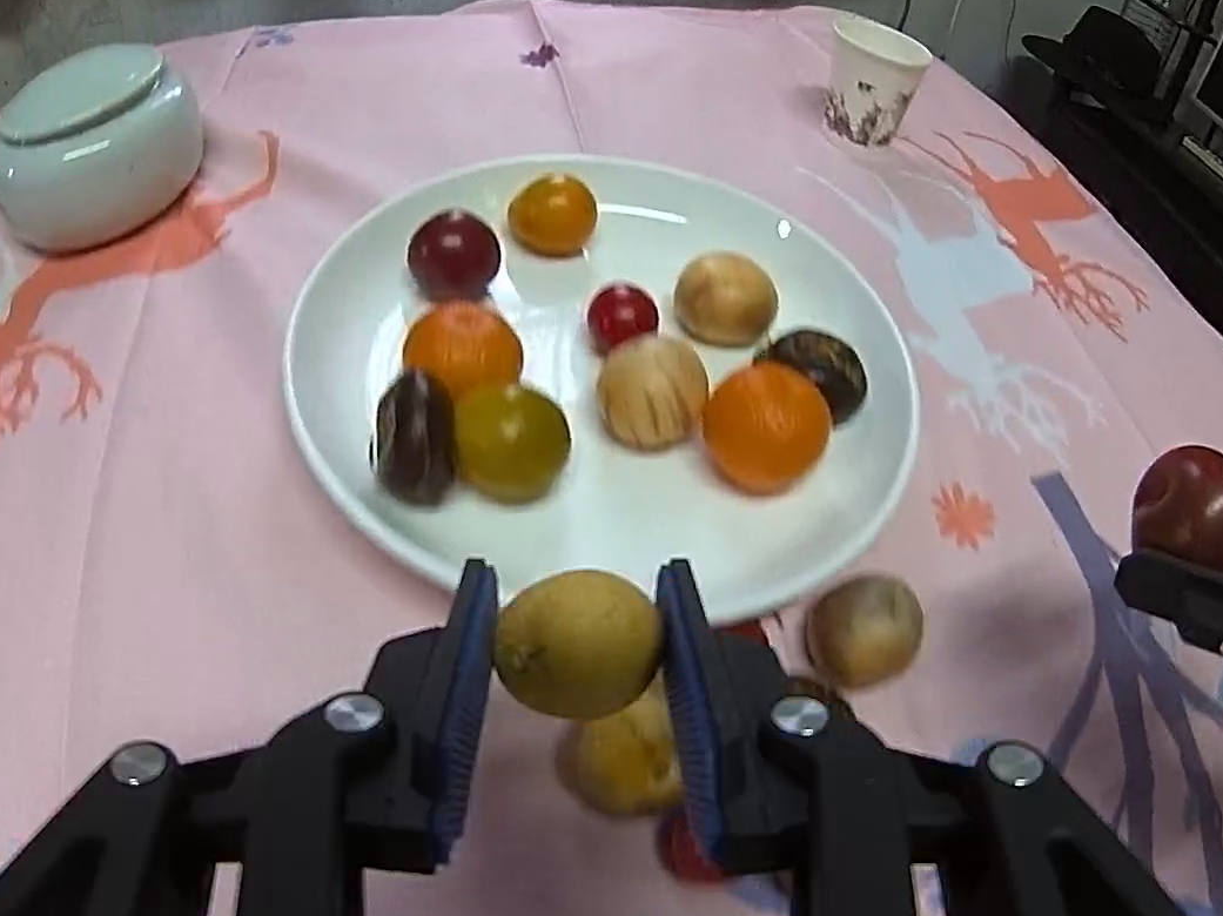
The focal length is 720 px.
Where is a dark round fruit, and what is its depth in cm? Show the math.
Location: (452, 255)
Edge pixels: (422, 290), (487, 225)
Size in pixels = √((487 − 422)² + (290 − 225)²) = 92 px
Actual size ≈ 4.0 cm
Depth = focal length × actual size ÷ size in pixels = 720 × 4.0 ÷ 92 = 31.3 cm
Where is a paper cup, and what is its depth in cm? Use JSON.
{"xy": [882, 65], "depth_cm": 40.4}
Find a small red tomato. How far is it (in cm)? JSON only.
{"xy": [622, 314], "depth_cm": 29.1}
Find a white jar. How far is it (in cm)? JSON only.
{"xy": [100, 145], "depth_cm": 30.2}
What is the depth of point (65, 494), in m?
0.23
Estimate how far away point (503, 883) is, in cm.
17.5
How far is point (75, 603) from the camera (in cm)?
20.8
